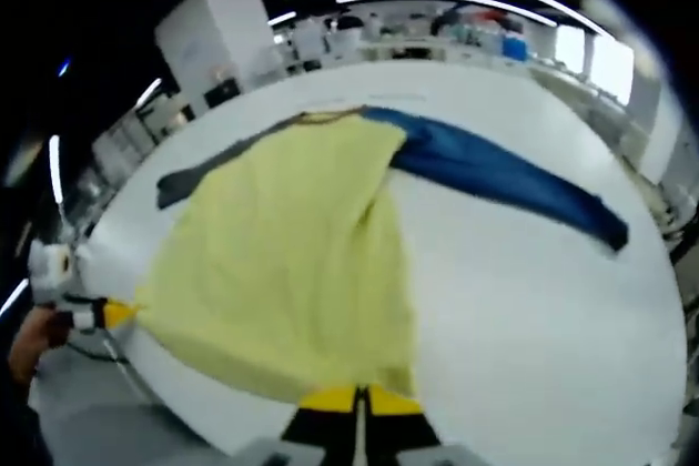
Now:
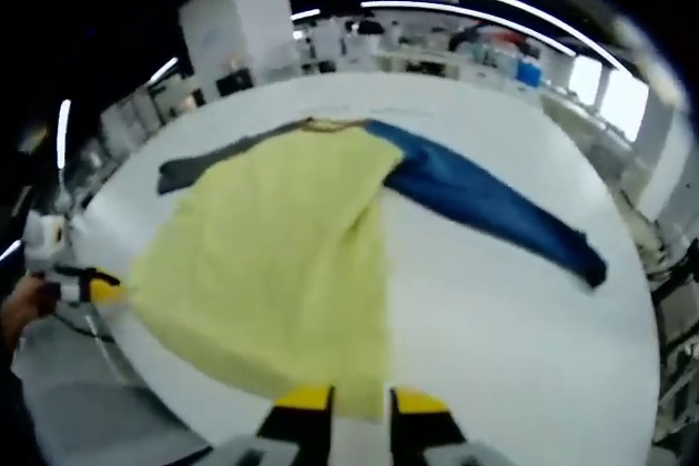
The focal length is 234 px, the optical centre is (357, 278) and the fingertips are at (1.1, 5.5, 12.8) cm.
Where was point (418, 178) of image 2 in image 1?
[425, 157]
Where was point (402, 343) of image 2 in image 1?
[426, 331]
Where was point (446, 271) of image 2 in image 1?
[468, 248]
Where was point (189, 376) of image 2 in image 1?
[206, 389]
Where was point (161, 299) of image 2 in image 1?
[171, 314]
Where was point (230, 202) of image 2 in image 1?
[230, 206]
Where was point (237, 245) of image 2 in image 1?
[243, 249]
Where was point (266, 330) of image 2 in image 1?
[282, 332]
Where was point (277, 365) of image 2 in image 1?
[298, 368]
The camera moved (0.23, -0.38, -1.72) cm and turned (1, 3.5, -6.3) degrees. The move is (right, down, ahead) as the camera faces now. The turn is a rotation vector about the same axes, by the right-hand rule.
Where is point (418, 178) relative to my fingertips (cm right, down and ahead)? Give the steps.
Match in image 1: (425, 157)
Lens distortion: too large to triangulate
Estimated depth ≈ 24.0 cm
Right of the camera ≈ 6.9 cm
Down from the camera ≈ -11.3 cm
Offset = (right, down, depth) - fingertips = (6.9, -11.3, 24.0) - (1.1, 5.5, 12.8) = (5.8, -16.8, 11.2) cm
Would closing now pinch that exact spot? no
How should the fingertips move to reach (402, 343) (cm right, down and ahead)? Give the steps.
Match in image 1: (426, 331)
Lens distortion: small
Corrected for the turn = (426, 331) rotated by (-1, -3.5, 6.3) degrees = (405, 341)
Parallax in x = 405 - 402 = 3 px, too small to triangulate
Estimated depth ≈ 15.6 cm
Right of the camera ≈ 3.1 cm
Down from the camera ≈ 4.5 cm
Offset = (right, down, depth) - fingertips = (3.1, 4.5, 15.6) - (1.1, 5.5, 12.8) = (2.0, -1.0, 2.8) cm
Would closing now pinch that exact spot? no
